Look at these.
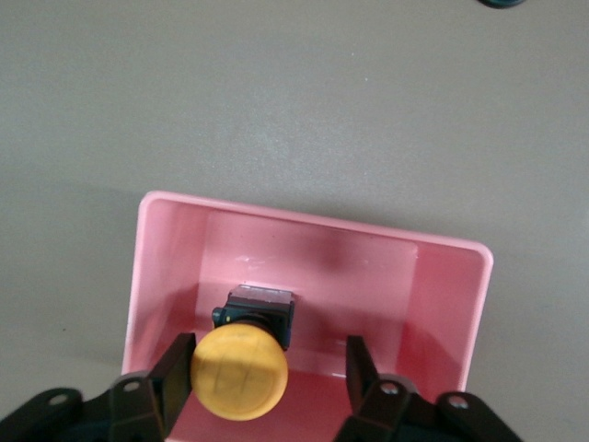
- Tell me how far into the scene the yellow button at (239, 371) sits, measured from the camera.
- 0.138 metres
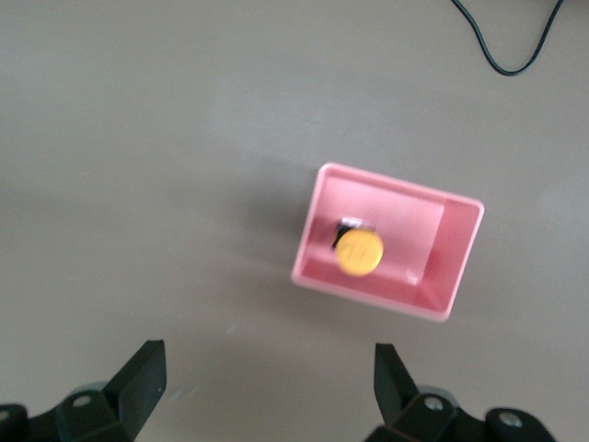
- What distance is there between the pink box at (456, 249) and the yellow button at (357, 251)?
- 0.102 metres
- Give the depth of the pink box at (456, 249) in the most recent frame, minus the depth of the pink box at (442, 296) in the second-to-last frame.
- 0.156 metres
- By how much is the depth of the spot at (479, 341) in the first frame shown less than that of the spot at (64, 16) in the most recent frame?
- 0.153 metres
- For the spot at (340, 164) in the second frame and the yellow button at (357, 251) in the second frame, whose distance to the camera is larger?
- the spot at (340, 164) in the second frame
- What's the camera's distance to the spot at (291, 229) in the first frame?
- 0.212 metres
